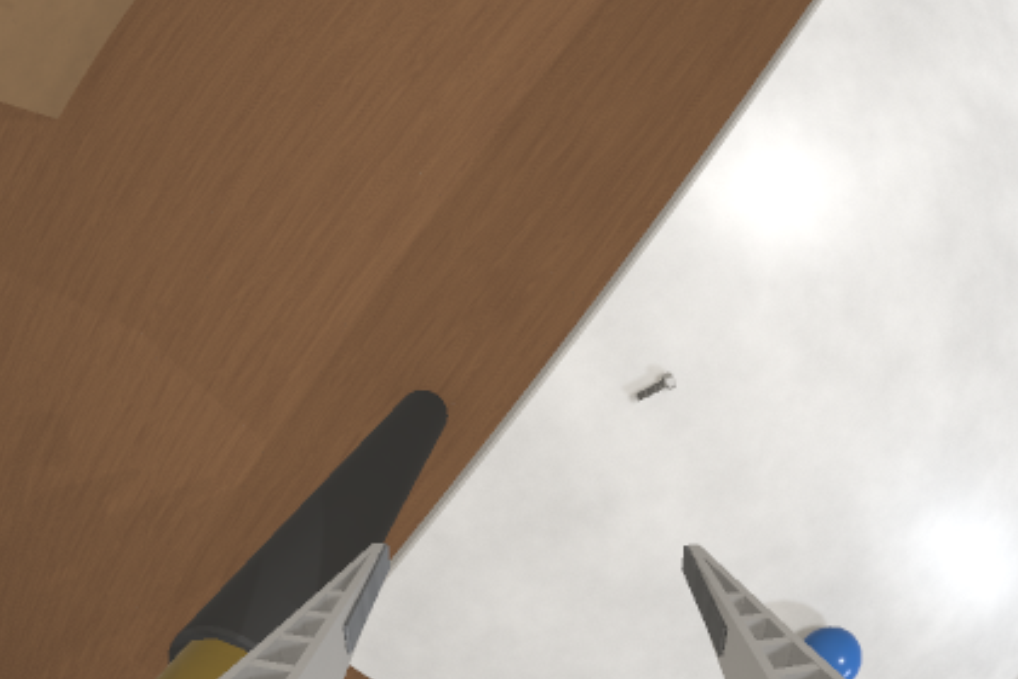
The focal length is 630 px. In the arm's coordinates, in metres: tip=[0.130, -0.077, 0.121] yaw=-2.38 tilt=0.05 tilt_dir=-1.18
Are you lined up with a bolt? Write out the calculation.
Bolt: pixel (658, 386)
Spot straight below the gripper: (531, 400)
Offset right in the image ≈ 0.065 m
Offset up in the image ≈ 0.009 m
Image right, in the arm's axes = (cos(yaw), sin(yaw)) = (cos(-2.38), sin(-2.38)) = (-0.724, -0.690)
Image up, in the arm's axes = (-sin(yaw), cos(yaw)) = (0.690, -0.724)
Move = offset right × image right + offset up × image up = 0.065 × (-0.724, -0.690) + 0.009 × (0.690, -0.724) = (-0.041, -0.051) m
New position = tip + move = (0.130, -0.077) + (-0.041, -0.051) = (0.089, -0.128) m
Distance to move = √((-0.041)² + (-0.051)²) = 0.065 m
Lined up (within 0.02 m)? 0.065 ≥ 0.02, so no
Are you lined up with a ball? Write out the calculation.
Ball: pixel (837, 651)
Spot straight below the gripper: (531, 400)
Offset right in the image ≈ 0.178 m
Offset up in the image ≈ -0.149 m
Image right, in the arm's axes = (cos(yaw), sin(yaw)) = (cos(-2.38), sin(-2.38)) = (-0.724, -0.690)
Image up, in the arm's axes = (-sin(yaw), cos(yaw)) = (0.690, -0.724)
Move = offset right × image right + offset up × image up = 0.178 × (-0.724, -0.690) + (-0.149) × (0.690, -0.724) = (-0.232, -0.015) m
New position = tip + move = (0.130, -0.077) + (-0.232, -0.015) = (-0.102, -0.092) m
Distance to move = √((-0.232)² + (-0.015)²) = 0.232 m
Lined up (within 0.02 m)? 0.232 ≥ 0.02, so no
